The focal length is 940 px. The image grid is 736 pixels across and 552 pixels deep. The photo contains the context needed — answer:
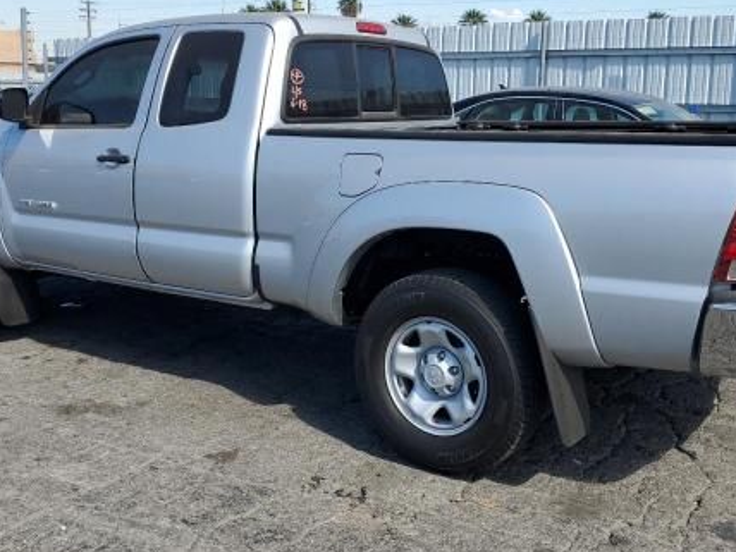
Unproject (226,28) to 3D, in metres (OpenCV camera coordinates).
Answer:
(-0.74, -1.29, 4.84)

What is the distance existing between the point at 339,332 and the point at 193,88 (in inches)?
89.6

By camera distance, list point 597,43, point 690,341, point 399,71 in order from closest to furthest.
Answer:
point 690,341 < point 399,71 < point 597,43

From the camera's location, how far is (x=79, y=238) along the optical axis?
17.7 feet

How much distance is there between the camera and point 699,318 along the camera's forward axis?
11.1 feet

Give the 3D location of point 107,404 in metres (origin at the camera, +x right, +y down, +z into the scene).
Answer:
(-1.40, 0.69, 5.08)

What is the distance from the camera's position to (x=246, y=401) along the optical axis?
5.14 m

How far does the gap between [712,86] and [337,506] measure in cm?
1306

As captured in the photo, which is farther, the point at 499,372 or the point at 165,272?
the point at 165,272

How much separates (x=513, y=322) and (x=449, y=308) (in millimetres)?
271

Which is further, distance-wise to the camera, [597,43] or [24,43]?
[24,43]

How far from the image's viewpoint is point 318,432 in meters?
4.68

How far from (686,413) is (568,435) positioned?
1374 mm

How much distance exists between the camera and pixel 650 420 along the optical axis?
15.8 ft

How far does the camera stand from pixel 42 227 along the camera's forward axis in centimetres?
561

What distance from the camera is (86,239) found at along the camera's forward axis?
537 centimetres

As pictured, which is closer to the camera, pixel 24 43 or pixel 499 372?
pixel 499 372

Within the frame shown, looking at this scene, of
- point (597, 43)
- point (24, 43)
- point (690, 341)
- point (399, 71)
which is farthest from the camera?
point (24, 43)

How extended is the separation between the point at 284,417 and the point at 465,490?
1230 millimetres

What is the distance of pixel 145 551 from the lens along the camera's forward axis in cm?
351

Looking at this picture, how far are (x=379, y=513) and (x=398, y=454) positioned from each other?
54 cm

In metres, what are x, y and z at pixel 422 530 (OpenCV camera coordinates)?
(0.21, 0.98, 3.67)

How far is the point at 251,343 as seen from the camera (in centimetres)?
624
